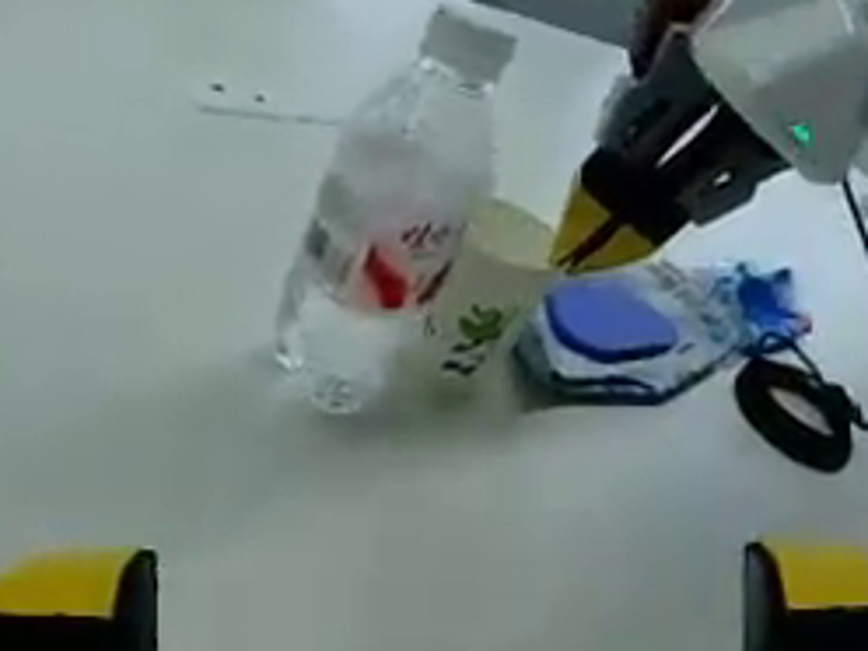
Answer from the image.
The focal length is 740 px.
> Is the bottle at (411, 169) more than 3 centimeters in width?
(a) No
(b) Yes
b
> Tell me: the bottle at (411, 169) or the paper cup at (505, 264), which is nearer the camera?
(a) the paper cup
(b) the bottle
b
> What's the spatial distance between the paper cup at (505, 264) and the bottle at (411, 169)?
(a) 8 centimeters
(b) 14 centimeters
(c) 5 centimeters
a
